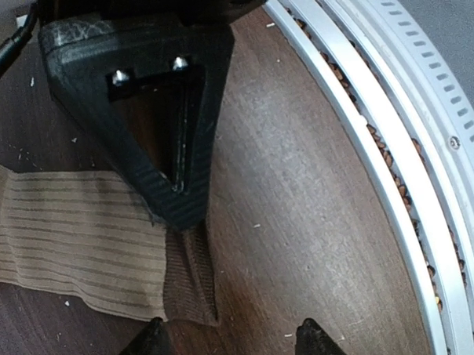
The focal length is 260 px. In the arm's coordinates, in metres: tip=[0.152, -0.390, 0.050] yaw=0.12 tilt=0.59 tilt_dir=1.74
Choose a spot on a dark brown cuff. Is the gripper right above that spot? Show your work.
Dark brown cuff: at (187, 274)
Spot straight below the gripper: (234, 306)
Gap right in the image ≈ -0.025 m
Gap up in the image ≈ 0.018 m
Image right, in the arm's axes = (cos(yaw), sin(yaw)) = (cos(0.12), sin(0.12)) = (0.993, 0.120)
Image up, in the arm's axes = (-sin(yaw), cos(yaw)) = (-0.120, 0.993)
Move = gap right * image right + gap up * image up = -0.025 * (0.993, 0.120) + 0.018 * (-0.120, 0.993) = (-0.027, 0.015) m
Goal = tip + move = (0.152, -0.390) + (-0.027, 0.015) = (0.125, -0.375) m
Length of the move = sqrt((-0.027)^2 + 0.015^2) = 0.031 m
Lined up (within 0.02 m)? 0.031 >= 0.02, so no
